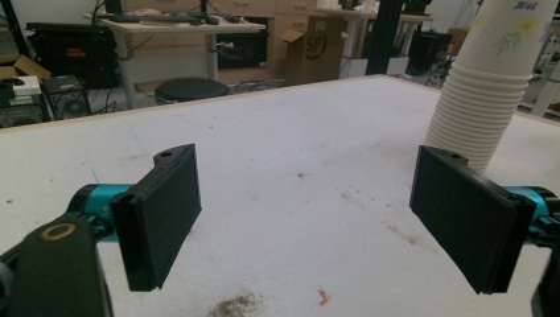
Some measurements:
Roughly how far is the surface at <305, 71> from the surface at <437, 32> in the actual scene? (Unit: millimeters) 2342
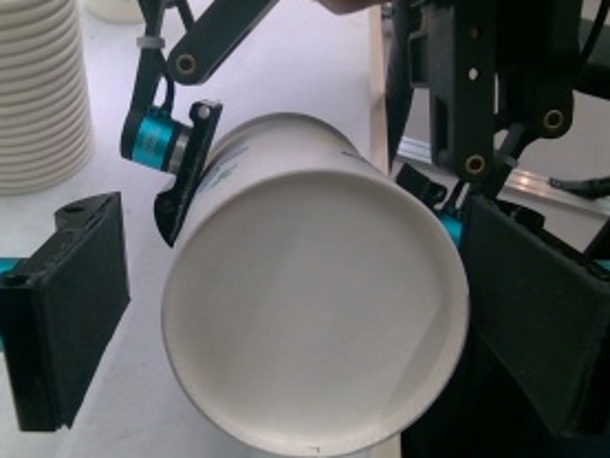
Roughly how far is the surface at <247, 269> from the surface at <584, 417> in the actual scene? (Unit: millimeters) 54
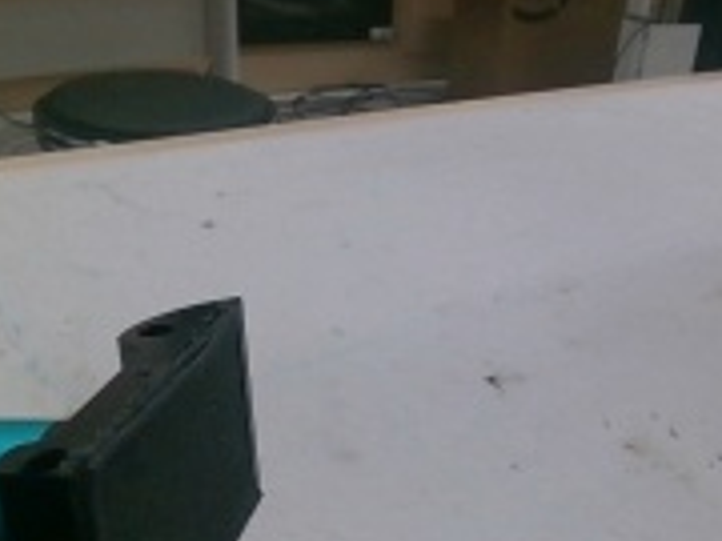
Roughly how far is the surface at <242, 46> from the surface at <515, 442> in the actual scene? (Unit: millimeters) 2612
